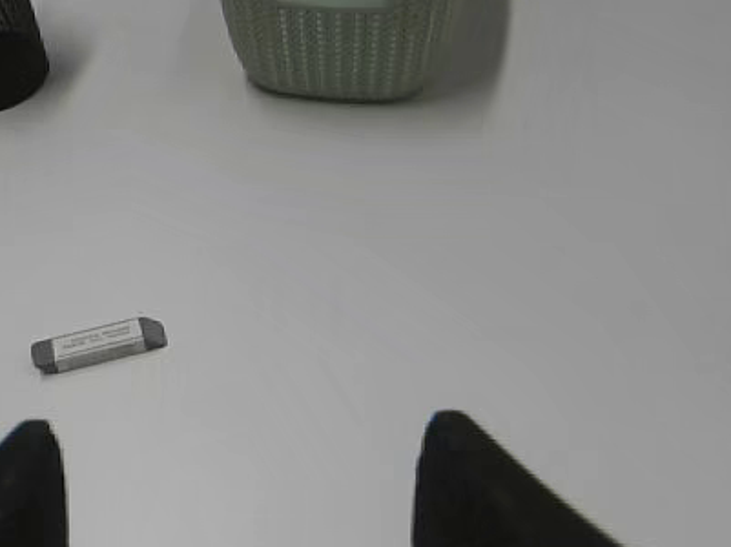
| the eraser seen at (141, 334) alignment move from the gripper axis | left: 45 mm and down: 122 mm |
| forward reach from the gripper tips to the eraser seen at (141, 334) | 290 mm |
